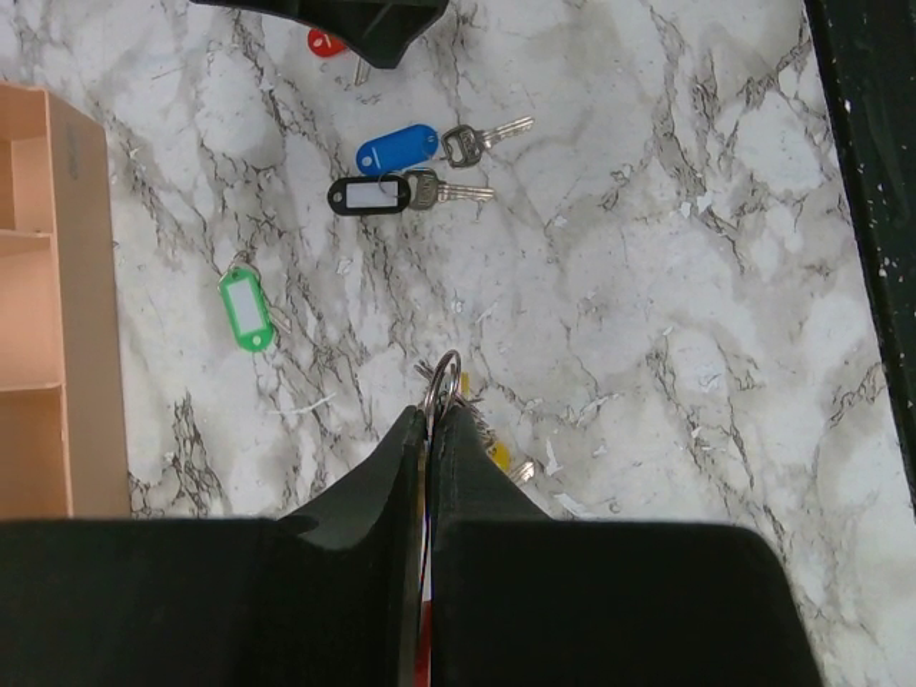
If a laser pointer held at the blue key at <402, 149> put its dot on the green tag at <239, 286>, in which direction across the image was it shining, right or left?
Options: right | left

left

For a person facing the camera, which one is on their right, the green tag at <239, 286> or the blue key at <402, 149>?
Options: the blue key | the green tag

the green tag

